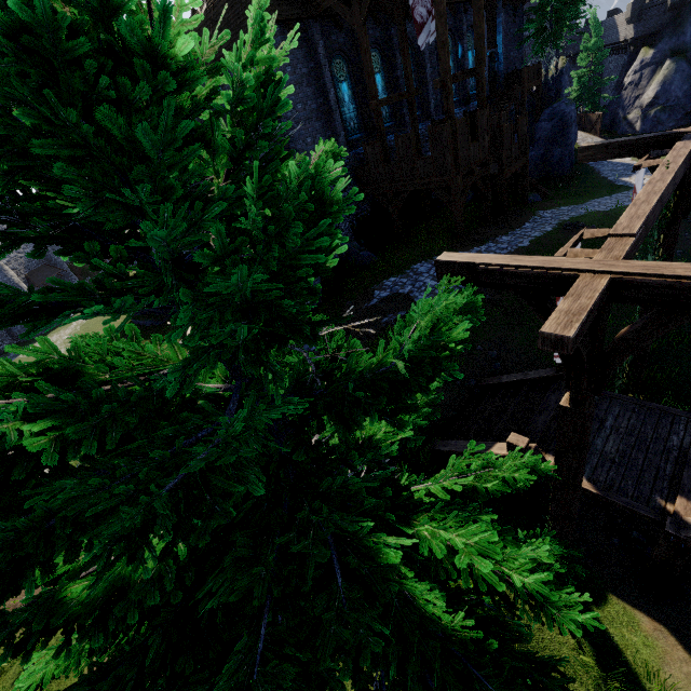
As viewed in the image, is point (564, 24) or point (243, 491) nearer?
point (243, 491)

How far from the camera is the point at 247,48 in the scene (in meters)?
1.87

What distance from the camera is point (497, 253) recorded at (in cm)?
1570

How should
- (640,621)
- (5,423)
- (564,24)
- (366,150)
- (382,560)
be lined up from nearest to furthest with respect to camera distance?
(5,423) → (382,560) → (640,621) → (366,150) → (564,24)

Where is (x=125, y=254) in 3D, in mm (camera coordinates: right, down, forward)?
(-1535, -637, 2414)

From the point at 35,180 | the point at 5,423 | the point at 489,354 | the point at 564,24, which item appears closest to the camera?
the point at 5,423

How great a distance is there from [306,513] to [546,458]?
23.7ft

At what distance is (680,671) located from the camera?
17.8 feet

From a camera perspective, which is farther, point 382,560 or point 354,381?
point 354,381

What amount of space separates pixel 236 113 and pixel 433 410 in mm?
4720

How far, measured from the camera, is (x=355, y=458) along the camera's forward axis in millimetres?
2752

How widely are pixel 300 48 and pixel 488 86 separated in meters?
18.6

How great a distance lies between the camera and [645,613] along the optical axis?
6.21 metres

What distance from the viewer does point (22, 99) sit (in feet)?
5.19

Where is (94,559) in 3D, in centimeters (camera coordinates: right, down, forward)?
(-76, 65, 105)

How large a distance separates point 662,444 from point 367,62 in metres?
18.0

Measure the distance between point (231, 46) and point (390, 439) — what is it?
21794 millimetres

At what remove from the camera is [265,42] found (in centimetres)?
188

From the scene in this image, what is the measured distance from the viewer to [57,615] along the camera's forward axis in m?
2.18

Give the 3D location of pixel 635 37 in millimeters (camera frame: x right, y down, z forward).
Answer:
(31255, -33234, 37250)

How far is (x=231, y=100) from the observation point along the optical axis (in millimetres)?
1808

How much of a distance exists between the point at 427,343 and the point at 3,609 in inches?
124

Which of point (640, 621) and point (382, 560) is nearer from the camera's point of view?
point (382, 560)
